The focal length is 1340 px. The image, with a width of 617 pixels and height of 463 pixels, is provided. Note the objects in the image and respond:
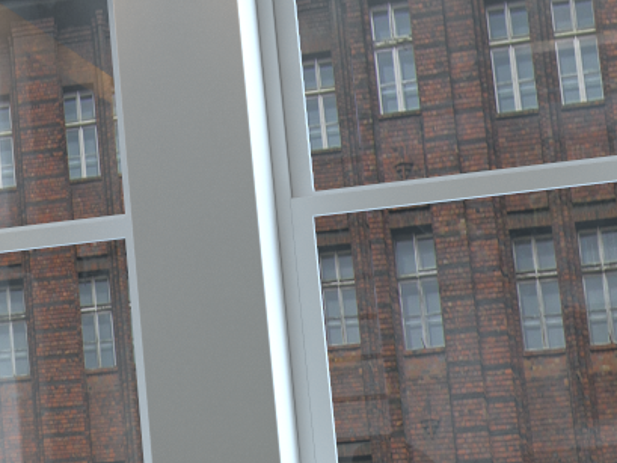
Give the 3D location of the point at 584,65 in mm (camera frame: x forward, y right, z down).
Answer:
(4313, 881, -530)

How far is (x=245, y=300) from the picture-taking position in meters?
4.04

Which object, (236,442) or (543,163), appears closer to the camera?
(236,442)

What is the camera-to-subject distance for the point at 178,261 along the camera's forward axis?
408cm

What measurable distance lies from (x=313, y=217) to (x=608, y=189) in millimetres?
940

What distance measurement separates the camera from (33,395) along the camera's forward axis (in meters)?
4.47

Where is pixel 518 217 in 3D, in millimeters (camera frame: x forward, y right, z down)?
(4265, 663, -43)

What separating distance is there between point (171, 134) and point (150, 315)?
0.56 meters

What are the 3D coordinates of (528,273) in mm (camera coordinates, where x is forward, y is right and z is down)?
(4247, 693, 133)

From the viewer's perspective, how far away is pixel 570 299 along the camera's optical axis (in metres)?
4.22

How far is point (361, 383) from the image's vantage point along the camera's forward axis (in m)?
4.30

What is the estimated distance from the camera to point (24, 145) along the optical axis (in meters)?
4.59

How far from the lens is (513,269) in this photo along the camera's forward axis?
4.25m

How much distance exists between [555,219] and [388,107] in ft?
2.14

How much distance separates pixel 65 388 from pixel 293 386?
30.5 inches

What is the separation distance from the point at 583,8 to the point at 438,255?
0.92m

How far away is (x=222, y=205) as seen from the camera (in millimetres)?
4077

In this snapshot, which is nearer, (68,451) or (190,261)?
(190,261)

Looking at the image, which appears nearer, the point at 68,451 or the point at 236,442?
the point at 236,442

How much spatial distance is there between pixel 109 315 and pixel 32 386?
1.17ft

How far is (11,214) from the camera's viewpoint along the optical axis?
458cm
